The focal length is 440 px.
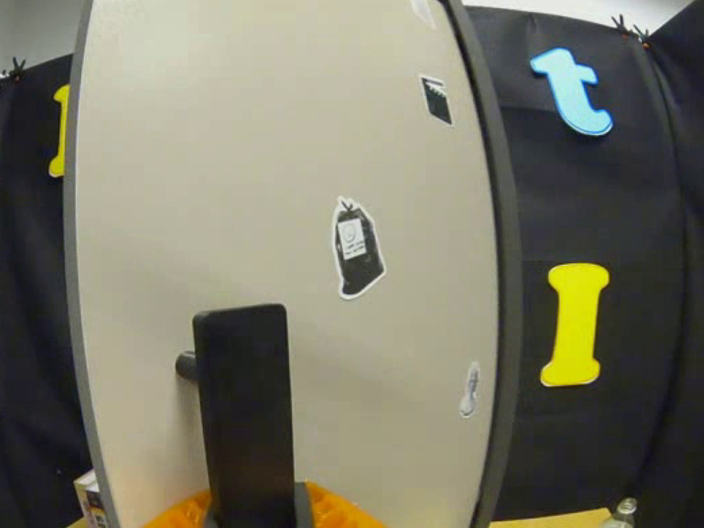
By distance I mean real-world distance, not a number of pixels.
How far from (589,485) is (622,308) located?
1.715ft

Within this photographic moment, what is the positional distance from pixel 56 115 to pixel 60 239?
386 mm

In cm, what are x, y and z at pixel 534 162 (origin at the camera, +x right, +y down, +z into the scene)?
(42.0, -26.4, 92.4)

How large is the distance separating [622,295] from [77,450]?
1382mm

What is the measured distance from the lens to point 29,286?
0.860m

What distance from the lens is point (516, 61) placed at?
0.928m

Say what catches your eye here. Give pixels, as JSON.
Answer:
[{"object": "pale shoe cabinet door", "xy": [253, 161]}, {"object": "small box", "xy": [92, 509]}, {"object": "flat black bar handle", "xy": [242, 431]}]

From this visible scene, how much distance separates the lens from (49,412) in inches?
32.87

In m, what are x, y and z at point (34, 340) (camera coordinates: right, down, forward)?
(-0.756, 0.204, 0.852)

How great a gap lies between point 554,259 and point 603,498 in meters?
0.754

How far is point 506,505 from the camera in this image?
0.906 m

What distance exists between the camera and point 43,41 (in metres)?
0.960

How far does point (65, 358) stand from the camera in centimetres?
85.6

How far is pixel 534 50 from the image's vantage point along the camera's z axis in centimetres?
92.8

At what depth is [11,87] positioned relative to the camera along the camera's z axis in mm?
886
